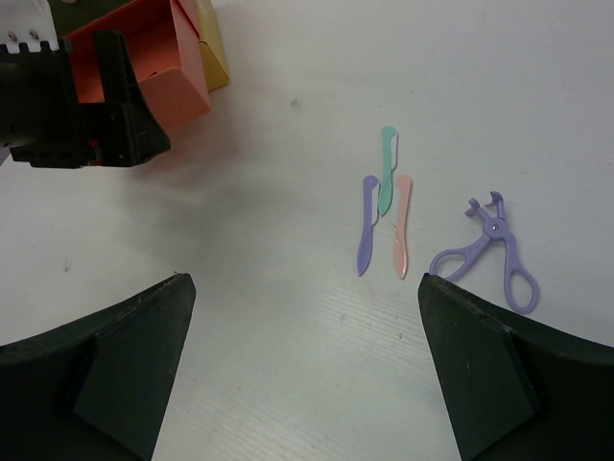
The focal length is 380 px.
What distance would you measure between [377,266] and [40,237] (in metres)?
0.462

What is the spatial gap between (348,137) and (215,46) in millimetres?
237

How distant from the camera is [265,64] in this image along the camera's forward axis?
51.9 cm

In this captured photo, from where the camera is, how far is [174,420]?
1.138 feet

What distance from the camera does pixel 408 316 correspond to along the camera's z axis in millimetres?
321

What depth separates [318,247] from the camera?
37.5cm

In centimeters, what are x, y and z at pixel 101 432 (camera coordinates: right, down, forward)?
(-4.6, 4.6, 8.4)

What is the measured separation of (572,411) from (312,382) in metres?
0.282

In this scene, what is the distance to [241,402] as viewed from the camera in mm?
335

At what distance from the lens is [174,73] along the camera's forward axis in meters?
0.356

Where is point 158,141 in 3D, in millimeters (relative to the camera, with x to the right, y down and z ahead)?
(-134, -81, 349)

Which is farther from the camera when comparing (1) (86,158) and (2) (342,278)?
(2) (342,278)

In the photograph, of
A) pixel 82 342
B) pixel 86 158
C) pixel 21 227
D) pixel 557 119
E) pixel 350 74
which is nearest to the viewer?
pixel 82 342

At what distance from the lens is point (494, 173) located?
35.0cm

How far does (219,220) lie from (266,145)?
0.107 m

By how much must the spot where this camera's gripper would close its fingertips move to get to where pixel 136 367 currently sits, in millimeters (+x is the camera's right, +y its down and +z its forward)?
(-45, 16, -48)

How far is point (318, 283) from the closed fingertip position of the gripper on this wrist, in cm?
21.3

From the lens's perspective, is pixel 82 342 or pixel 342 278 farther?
pixel 342 278

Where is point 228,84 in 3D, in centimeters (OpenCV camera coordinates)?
(-10.4, -20.2, 52.5)

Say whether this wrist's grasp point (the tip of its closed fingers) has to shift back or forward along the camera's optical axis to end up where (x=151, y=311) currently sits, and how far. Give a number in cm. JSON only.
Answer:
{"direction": "back", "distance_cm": 3.9}

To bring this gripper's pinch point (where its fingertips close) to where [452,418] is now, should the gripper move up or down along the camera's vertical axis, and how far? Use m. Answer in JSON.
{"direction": "down", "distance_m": 0.037}

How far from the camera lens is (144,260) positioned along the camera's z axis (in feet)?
1.440

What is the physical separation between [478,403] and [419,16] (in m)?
0.492

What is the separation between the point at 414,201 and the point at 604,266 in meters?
0.157

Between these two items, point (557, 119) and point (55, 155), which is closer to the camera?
point (55, 155)

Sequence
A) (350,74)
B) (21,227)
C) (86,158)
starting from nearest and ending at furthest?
(86,158)
(350,74)
(21,227)

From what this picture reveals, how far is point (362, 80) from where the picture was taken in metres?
0.451
